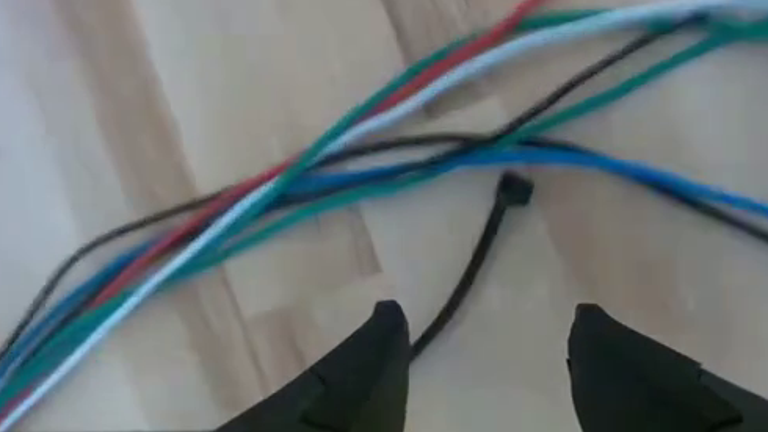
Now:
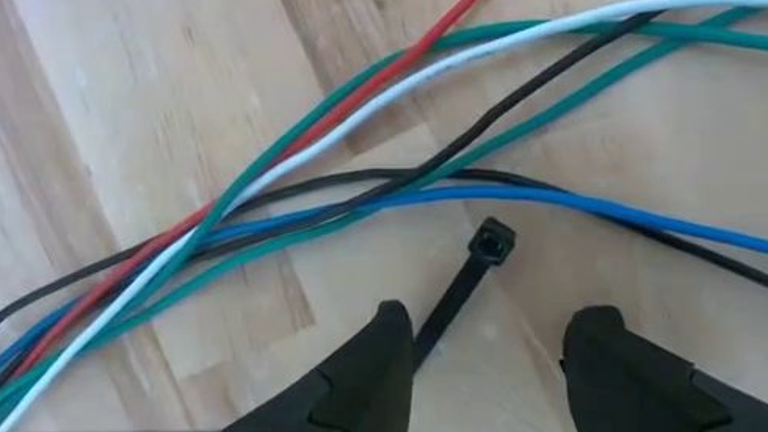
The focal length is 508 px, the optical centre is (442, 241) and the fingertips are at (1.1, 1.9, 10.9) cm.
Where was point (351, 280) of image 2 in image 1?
[418, 233]
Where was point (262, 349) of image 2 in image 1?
[328, 295]
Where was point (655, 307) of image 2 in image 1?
[689, 268]
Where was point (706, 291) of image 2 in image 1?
[735, 256]
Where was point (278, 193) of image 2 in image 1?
[356, 151]
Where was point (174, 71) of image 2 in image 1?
[267, 37]
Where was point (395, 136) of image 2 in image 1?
[468, 106]
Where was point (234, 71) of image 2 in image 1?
[325, 43]
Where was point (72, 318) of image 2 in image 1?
[148, 259]
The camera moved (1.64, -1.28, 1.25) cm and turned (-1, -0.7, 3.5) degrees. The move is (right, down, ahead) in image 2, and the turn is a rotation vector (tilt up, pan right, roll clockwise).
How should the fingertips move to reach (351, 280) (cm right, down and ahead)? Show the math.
In image 1: (418, 233)
Lens distortion: small
With the camera's turn undone = (418, 233) rotated by (1, 0.7, -3.5) degrees = (423, 225)
Parallax in x = 423 - 351 = 72 px
Pixels from centre = 423 - 442 = -19 px
Depth = (focal length * move right - pixels from centre * move ahead) / parallax = (508 * 1.64 - (-19) * 1.25) / 72 = (833.12 - (-23.75)) / 72 = 856.87 / 72 = 11.9 cm
Right of the camera = (x - centre x) * depth / focal length = (351 - 442) * 11.9 / 508 = -2.1 cm
Down from the camera = (y - centre y) * depth / focal length = (280 - 241) * 11.9 / 508 = 0.9 cm
Offset = (right, down, depth) - fingertips = (-2.1, 0.9, 11.9) - (1.1, 1.9, 10.9) = (-3.2, -1.0, 1.0) cm
Between the fingers? maybe
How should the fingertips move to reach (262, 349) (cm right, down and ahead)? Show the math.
In image 1: (328, 295)
Lens distortion: small
With the camera's turn undone = (328, 295) rotated by (1, 0.7, -3.5) degrees = (338, 293)
Parallax in x = 338 - 262 = 76 px
Pixels from centre = 338 - 442 = -104 px
Depth = (focal length * move right - pixels from centre * move ahead) / parallax = (508 * 1.64 - (-104) * 1.25) / 76 = (833.12 - (-130)) / 76 = 963.12 / 76 = 12.7 cm
Right of the camera = (x - centre x) * depth / focal length = (262 - 442) * 12.7 / 508 = -4.5 cm
Down from the camera = (y - centre y) * depth / focal length = (349 - 241) * 12.7 / 508 = 2.7 cm
Offset = (right, down, depth) - fingertips = (-4.5, 2.7, 12.7) - (1.1, 1.9, 10.9) = (-5.6, 0.8, 1.8) cm
Between the fingers? no
